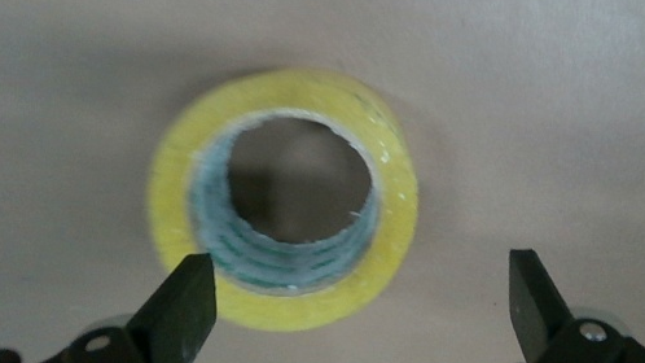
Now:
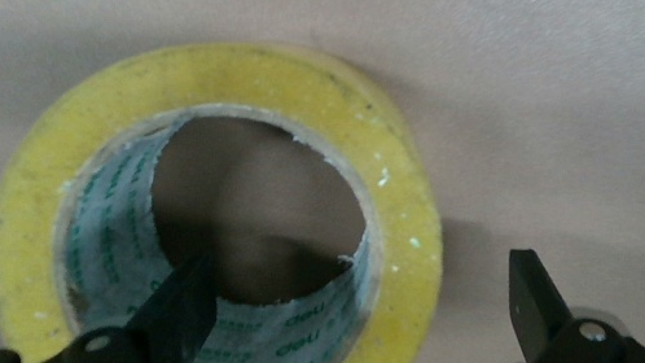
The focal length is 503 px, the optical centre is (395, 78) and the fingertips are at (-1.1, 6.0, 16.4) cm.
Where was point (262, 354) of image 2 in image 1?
[302, 268]
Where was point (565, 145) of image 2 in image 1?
[505, 143]
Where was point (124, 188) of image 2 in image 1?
[221, 159]
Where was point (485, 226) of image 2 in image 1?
[448, 190]
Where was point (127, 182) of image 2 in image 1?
[223, 154]
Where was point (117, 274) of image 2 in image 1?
[211, 214]
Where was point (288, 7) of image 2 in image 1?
[323, 43]
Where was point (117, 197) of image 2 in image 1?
[215, 162]
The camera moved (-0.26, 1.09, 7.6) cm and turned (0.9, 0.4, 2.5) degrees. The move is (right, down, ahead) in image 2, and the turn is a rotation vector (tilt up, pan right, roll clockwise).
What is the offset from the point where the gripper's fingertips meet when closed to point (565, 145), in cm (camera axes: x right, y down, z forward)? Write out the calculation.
In image 1: (505, 143)
Lens distortion: small
Without the rotation = (505, 143) rotated by (-0.9, -0.4, -2.5) degrees = (504, 146)
Parallax in x = 504 − 565 = -61 px
Pixels from centre = 504 − 395 = 109 px
Depth = (focal length × move right − pixels from centre × move ahead) ÷ parallax = (503 × (-0.26) − 109 × 7.6) ÷ (-61) = (-130.78 − 828.4) ÷ (-61) = -959.18 ÷ (-61) = 15.7 cm
Right of the camera = (x − centre x) × depth ÷ focal length = (565 − 395) × 15.7 ÷ 503 = 5.3 cm
Down from the camera = (y − centre y) × depth ÷ focal length = (145 − 78) × 15.7 ÷ 503 = 2.1 cm
Offset = (right, down, depth) − fingertips = (5.3, 2.1, 15.7) − (-1.1, 6.0, 16.4) = (6.4, -3.9, -0.7) cm
Would the fingertips close on that exact spot? no
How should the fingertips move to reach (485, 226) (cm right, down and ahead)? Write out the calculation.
In image 1: (448, 190)
Lens distortion: small
Without the rotation = (448, 190) rotated by (-0.9, -0.4, -2.5) degrees = (450, 196)
Parallax in x = 450 − 485 = -35 px
Pixels from centre = 450 − 395 = 55 px
Depth = (focal length × move right − pixels from centre × move ahead) ÷ parallax = (503 × (-0.26) − 55 × 7.6) ÷ (-35) = (-130.78 − 418) ÷ (-35) = -548.78 ÷ (-35) = 15.7 cm
Right of the camera = (x − centre x) × depth ÷ focal length = (485 − 395) × 15.7 ÷ 503 = 2.8 cm
Down from the camera = (y − centre y) × depth ÷ focal length = (226 − 78) × 15.7 ÷ 503 = 4.6 cm
Offset = (right, down, depth) − fingertips = (2.8, 4.6, 15.7) − (-1.1, 6.0, 16.4) = (3.9, -1.4, -0.7) cm
Would the fingertips close on that exact spot? maybe
